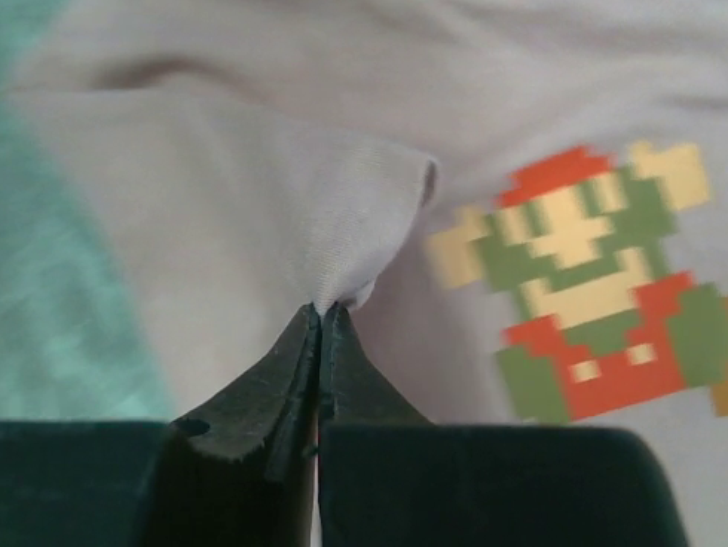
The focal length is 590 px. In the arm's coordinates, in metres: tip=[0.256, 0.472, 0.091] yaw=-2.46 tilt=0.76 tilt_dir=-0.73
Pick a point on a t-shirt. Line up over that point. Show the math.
T-shirt: at (513, 112)
Spot straight below the gripper: (361, 272)
Gap right in the image: about 0.053 m
Gap up in the image: about 0.057 m
Image right, in the arm's axes = (cos(yaw), sin(yaw)) = (cos(-2.46), sin(-2.46)) = (-0.777, -0.630)
Image up, in the arm's axes = (-sin(yaw), cos(yaw)) = (0.630, -0.777)
Move = gap right * image right + gap up * image up = 0.053 * (-0.777, -0.630) + 0.057 * (0.630, -0.777) = (-0.005, -0.078) m
New position = tip + move = (0.256, 0.472) + (-0.005, -0.078) = (0.251, 0.394) m
Distance to move = sqrt((-0.005)^2 + (-0.078)^2) = 0.078 m
Lined up before the move (within 0.02 m)? 0.078 >= 0.02, so no
